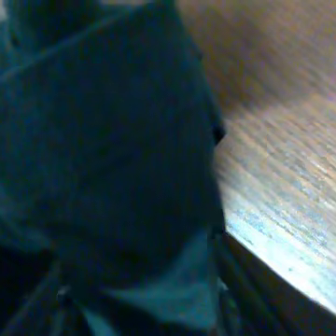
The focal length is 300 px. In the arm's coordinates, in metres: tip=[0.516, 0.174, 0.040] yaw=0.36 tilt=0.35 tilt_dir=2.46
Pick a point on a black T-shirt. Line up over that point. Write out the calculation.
Black T-shirt: at (83, 159)
Going straight down, the gripper lands at: (144, 276)
Offset right in the picture: about -0.016 m
Offset up in the picture: about 0.038 m
Picture right, in the arm's axes = (cos(yaw), sin(yaw)) = (cos(0.36), sin(0.36)) = (0.936, 0.352)
Picture up, in the arm's axes = (-sin(yaw), cos(yaw)) = (-0.352, 0.936)
Move = offset right * picture right + offset up * picture up = -0.016 * (0.936, 0.352) + 0.038 * (-0.352, 0.936) = (-0.028, 0.030) m
Target = tip + move = (0.516, 0.174) + (-0.028, 0.030) = (0.488, 0.204) m
Distance to move = sqrt((-0.028)^2 + 0.030^2) = 0.041 m
Lined up before moving (within 0.02 m)? 0.041 >= 0.02, so no
